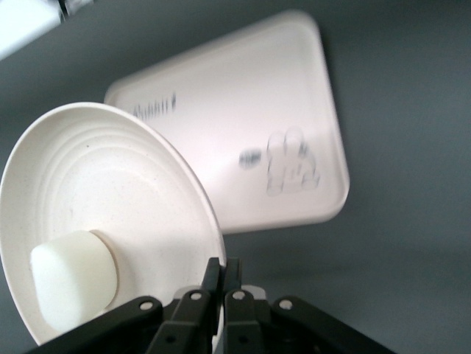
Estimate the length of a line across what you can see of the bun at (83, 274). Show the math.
Real size ~ 5.1 cm
Edges: (36, 294), (114, 263)
Apparent size = sqrt((114 - 36)**2 + (294 - 263)**2) = 84 px
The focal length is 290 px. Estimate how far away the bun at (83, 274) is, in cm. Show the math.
Depth = focal length * real size / apparent size = 290 * 5.1 / 84 = 17.6 cm
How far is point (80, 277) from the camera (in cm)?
17.6
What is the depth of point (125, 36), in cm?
40.2
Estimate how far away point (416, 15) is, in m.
0.27
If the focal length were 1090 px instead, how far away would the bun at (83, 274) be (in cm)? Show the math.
Depth = focal length * real size / apparent size = 1090 * 5.1 / 84 = 66.2 cm
